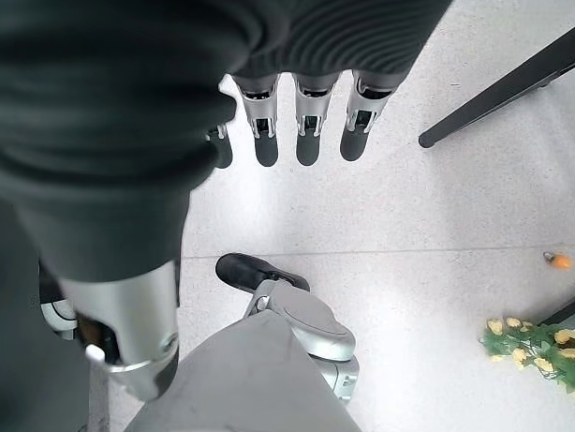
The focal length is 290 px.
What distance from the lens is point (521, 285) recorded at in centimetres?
63.8

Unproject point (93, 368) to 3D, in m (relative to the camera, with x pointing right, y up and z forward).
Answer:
(-0.350, -0.275, 0.494)

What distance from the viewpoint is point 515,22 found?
723 millimetres

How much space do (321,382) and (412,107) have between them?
0.65 meters

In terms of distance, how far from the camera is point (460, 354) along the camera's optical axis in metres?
0.61

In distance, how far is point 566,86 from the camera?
714 mm

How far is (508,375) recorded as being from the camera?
609 mm

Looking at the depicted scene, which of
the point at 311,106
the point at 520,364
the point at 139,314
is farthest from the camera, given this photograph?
the point at 520,364

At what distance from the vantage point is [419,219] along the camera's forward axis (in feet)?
2.09

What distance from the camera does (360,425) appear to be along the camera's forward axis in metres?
0.57

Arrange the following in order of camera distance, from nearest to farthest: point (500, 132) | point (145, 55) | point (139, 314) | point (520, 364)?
point (145, 55) → point (139, 314) → point (520, 364) → point (500, 132)

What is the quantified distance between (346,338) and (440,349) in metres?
0.43

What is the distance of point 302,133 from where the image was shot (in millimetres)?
183

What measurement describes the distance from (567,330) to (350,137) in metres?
0.66

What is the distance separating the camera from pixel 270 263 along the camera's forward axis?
1.945ft

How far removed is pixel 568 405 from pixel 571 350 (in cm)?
22.7

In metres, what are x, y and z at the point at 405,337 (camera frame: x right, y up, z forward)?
(0.239, -0.248, 0.600)

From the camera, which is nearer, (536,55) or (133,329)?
(133,329)

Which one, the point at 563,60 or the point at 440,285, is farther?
the point at 440,285

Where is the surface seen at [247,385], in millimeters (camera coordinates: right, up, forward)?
(-19, -80, 134)

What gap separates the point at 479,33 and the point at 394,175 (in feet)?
1.27

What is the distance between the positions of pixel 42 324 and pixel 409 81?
79.7 centimetres

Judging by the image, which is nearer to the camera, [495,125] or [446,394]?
[446,394]
